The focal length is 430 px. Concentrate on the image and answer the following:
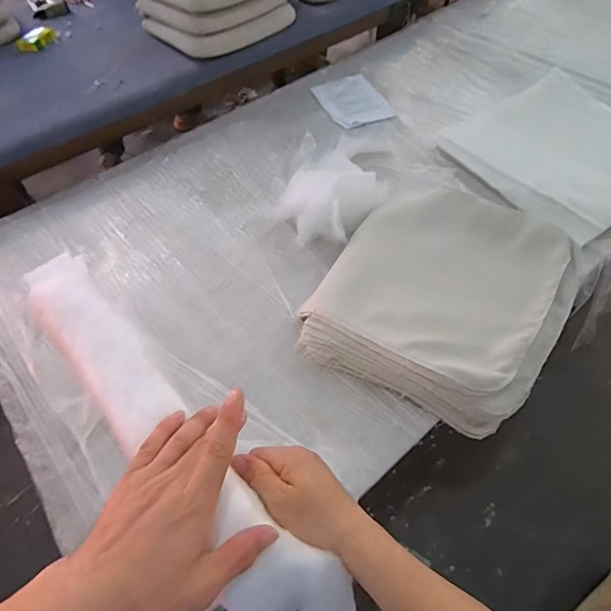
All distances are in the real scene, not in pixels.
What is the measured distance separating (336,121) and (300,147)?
18.3cm

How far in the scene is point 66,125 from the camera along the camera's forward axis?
1.306 metres

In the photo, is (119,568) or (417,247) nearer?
(119,568)

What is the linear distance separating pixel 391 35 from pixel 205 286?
1394mm

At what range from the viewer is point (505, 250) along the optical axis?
3.141 feet

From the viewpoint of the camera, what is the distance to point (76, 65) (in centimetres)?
142.2

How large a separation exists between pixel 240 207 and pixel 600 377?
1.377 m

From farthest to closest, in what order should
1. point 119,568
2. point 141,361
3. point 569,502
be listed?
point 569,502
point 141,361
point 119,568

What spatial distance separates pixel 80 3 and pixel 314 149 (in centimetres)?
122.3

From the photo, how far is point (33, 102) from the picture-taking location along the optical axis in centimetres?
132.0

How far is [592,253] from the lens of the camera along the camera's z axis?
41.82 inches

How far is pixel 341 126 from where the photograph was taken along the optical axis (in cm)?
138.6

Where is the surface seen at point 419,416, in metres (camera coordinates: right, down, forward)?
(0.224, 0.218, 0.842)

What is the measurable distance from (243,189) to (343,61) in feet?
2.605

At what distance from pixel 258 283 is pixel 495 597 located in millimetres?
1072

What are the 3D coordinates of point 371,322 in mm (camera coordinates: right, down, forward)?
(137, 35, 884)

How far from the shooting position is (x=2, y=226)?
48.84 inches

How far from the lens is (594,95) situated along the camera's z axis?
1.367 metres

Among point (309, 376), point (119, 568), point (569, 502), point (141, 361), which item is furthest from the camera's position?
point (569, 502)

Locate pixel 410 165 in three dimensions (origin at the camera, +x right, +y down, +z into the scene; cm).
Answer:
(30.7, -41.0, 125.4)

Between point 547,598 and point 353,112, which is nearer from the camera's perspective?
point 547,598

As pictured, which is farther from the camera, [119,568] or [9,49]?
[9,49]

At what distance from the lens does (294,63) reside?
8.138ft
